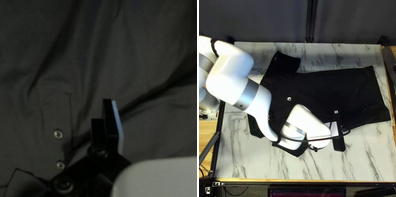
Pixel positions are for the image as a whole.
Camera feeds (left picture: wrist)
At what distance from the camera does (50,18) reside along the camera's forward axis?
0.224 metres

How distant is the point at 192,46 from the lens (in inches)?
8.51

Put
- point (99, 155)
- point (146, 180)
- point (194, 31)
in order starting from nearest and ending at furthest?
point (146, 180) → point (99, 155) → point (194, 31)

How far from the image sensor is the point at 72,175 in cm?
9.5

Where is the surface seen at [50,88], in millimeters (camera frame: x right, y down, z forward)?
(-54, -12, 252)

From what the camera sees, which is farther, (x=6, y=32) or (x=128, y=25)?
(x=6, y=32)

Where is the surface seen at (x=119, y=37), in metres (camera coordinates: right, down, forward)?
(0.020, -0.058, 0.220)

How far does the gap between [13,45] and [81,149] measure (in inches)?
5.74

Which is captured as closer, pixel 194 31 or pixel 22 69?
pixel 194 31

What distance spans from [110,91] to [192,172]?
0.571 ft

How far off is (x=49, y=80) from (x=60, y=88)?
1.4 centimetres

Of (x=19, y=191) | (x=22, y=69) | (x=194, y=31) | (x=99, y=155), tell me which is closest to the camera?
(x=99, y=155)

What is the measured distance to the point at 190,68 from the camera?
0.734 feet

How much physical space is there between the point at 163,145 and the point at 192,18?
0.136m

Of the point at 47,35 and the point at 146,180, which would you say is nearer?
the point at 146,180

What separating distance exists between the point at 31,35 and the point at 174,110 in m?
0.167

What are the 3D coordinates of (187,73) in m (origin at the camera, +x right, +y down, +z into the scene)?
(0.085, -0.023, 0.226)

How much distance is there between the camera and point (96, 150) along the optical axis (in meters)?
0.102

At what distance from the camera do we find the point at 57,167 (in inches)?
11.94

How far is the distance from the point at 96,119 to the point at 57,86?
0.127m

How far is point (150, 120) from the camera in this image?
25.1 cm

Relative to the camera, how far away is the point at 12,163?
12.49 inches

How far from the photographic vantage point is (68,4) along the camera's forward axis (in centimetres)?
21.6
